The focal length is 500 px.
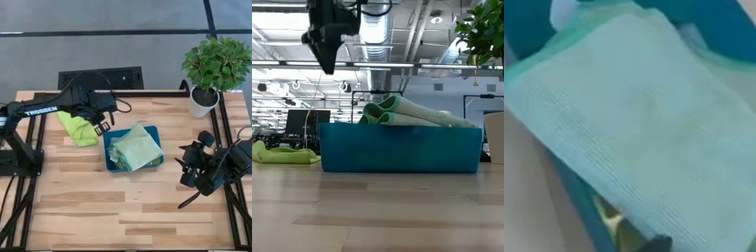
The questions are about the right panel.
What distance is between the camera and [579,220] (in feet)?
1.179

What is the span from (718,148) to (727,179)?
2.1 centimetres

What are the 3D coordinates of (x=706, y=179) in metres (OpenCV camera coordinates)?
(0.047, 0.032, 0.295)

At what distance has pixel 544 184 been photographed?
1.220 feet

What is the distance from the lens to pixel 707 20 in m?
0.445

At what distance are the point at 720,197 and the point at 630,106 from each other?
3.04 inches

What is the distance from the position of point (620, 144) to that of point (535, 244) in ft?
0.349

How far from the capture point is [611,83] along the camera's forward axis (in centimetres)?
30.8

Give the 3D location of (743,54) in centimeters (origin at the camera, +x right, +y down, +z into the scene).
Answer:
(9.5, -6.0, 41.3)

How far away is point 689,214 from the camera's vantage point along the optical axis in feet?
0.922

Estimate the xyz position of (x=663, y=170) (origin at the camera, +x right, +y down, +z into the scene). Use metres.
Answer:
(0.021, 0.026, 0.291)

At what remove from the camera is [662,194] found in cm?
28.3

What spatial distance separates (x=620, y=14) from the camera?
0.333 metres

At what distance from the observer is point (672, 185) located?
287 mm

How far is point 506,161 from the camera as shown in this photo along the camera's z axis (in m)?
0.378
